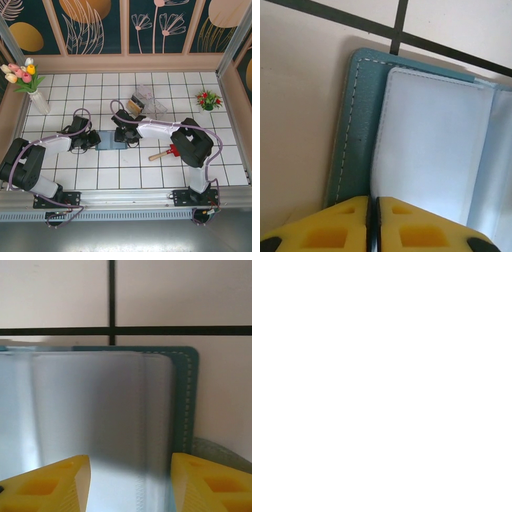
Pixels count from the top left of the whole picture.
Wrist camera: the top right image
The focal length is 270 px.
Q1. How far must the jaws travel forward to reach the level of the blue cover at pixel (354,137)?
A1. Looks like 0.6 centimeters.

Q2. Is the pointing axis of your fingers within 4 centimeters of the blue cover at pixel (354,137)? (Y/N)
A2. Y

